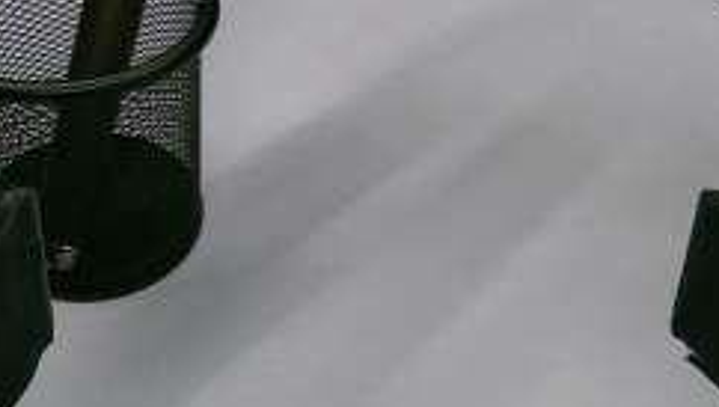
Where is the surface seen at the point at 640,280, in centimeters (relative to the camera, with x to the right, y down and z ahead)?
(11.9, 3.3, 28.2)

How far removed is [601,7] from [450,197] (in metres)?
0.23

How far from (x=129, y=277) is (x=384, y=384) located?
9.8 centimetres

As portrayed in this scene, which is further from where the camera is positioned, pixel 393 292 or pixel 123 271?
pixel 393 292

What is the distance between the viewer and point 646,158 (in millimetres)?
340

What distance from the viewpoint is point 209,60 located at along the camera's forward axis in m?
0.33

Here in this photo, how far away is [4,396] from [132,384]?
145 millimetres

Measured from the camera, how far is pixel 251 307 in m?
0.24

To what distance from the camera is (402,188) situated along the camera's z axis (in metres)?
0.29

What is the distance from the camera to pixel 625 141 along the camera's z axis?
1.136ft

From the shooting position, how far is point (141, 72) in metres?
0.16

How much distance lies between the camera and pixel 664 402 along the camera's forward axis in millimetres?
243

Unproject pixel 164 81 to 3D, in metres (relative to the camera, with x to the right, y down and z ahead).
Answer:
(-0.053, -0.033, 0.172)

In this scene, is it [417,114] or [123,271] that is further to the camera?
[417,114]

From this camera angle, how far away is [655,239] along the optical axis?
30.1cm

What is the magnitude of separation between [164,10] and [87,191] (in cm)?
6.4

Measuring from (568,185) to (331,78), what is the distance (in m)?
0.13

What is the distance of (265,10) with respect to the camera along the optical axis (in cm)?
36.7

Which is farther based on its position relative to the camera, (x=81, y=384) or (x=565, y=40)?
(x=565, y=40)

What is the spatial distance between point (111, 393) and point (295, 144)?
0.14 metres

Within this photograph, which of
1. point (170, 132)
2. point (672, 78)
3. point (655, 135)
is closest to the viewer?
point (170, 132)

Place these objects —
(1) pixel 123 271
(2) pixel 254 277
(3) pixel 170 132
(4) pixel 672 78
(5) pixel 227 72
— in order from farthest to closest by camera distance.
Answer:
(4) pixel 672 78 → (5) pixel 227 72 → (2) pixel 254 277 → (1) pixel 123 271 → (3) pixel 170 132

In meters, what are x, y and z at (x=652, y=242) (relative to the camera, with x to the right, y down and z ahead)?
(0.132, 0.018, 0.299)
